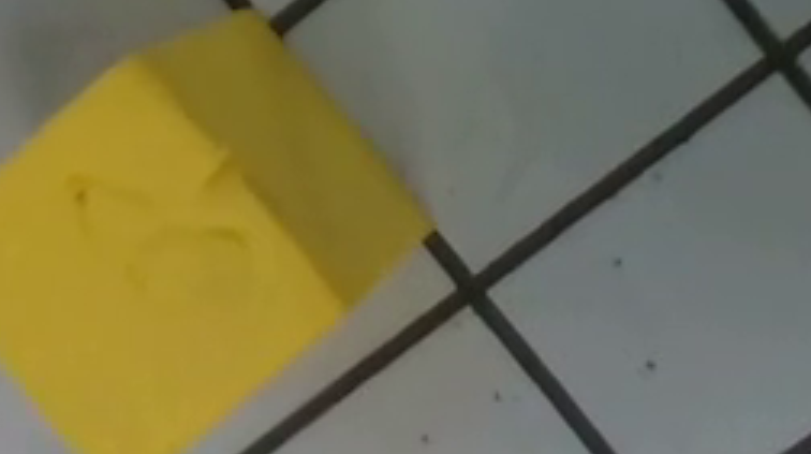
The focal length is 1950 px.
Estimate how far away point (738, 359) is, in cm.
23.7
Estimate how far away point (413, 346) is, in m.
0.241
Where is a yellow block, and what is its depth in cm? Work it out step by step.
Position in the image: (197, 217)
Endpoints: (16, 374), (330, 103)
Span in the image = √((330 − 16)² + (374 − 103)²) = 415 px
Actual span ≈ 4.6 cm
Distance = focal length × actual span ÷ span in the image = 1950 × 4.6 ÷ 415 = 21.6 cm
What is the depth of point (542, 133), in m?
0.236
